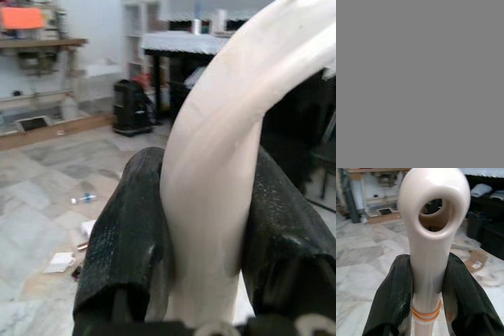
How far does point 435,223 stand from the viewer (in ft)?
0.230

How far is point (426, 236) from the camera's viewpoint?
2.48 inches

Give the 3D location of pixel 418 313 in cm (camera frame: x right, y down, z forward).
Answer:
(-0.1, 4.4, 10.4)

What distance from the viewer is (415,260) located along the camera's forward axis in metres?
0.074

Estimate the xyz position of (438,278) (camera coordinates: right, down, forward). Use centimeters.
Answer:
(1.1, 1.5, 8.1)

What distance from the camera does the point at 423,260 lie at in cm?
7.2

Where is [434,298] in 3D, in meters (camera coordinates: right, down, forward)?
(0.009, 0.031, 0.094)

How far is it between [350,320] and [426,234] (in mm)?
993

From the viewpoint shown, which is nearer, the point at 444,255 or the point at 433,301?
the point at 444,255

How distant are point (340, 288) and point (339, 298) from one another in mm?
91

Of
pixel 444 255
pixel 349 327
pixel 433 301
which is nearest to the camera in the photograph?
pixel 444 255

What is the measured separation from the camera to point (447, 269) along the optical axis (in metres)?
0.082

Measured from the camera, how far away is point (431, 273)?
0.077 m

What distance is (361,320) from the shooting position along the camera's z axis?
2.809 ft

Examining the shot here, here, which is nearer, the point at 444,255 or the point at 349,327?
the point at 444,255

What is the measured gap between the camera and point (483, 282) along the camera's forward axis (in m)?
1.124

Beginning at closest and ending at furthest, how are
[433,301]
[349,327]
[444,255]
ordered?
[444,255]
[433,301]
[349,327]

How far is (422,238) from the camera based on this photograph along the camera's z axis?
64mm

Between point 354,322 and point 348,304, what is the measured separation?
0.136 m

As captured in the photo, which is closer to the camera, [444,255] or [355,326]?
[444,255]

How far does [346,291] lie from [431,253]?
1.129 metres

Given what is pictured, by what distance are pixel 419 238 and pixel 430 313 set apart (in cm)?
6.6
